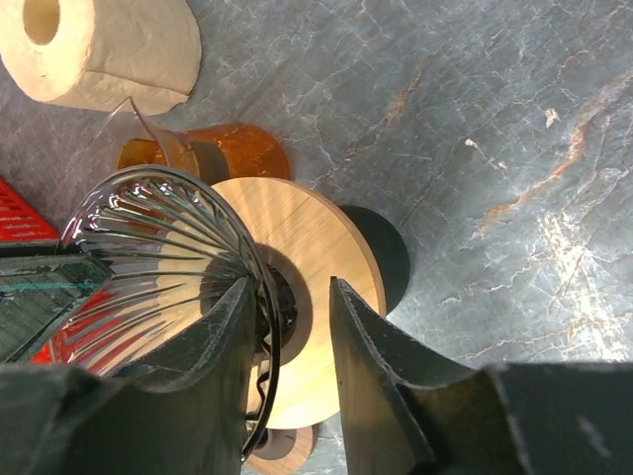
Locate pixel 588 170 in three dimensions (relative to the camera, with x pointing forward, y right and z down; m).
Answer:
(0.262, 0.164, -0.040)

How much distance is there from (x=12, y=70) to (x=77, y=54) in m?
0.072

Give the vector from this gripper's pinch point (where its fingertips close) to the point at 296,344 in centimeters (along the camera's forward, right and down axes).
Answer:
(4.1, -0.1, 3.0)

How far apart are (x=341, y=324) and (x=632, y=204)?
0.768ft

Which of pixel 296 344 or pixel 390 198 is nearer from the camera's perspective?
pixel 296 344

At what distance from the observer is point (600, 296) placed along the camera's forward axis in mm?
267

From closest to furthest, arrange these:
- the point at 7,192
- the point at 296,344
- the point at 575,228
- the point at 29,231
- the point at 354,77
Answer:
the point at 296,344 → the point at 575,228 → the point at 354,77 → the point at 29,231 → the point at 7,192

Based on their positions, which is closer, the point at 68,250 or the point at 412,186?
the point at 68,250

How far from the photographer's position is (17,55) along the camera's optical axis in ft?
0.974

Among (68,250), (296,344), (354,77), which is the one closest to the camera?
(68,250)

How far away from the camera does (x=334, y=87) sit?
0.317 meters

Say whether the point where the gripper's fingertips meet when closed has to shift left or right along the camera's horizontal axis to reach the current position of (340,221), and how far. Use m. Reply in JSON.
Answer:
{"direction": "right", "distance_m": 0.019}

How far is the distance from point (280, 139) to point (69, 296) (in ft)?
0.711

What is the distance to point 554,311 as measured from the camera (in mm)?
279

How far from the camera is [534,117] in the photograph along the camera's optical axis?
26.9cm

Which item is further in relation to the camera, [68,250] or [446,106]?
[446,106]

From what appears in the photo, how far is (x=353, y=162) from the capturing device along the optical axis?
0.319 meters

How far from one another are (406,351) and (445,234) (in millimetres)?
227

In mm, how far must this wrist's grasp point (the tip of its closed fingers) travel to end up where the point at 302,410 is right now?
76

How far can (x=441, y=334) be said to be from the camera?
309 millimetres

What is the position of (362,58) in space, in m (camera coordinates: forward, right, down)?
(0.306, 0.033, -0.128)

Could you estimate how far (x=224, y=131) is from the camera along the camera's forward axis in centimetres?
29.9

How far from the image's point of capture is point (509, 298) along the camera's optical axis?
0.945 ft

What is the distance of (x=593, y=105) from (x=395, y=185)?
12.6 centimetres

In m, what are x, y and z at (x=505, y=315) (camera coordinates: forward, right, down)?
(0.290, 0.127, 0.052)

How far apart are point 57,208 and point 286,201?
38.7 centimetres

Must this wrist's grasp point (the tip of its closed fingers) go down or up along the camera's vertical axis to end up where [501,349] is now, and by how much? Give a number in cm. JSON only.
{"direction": "down", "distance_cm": 5.8}
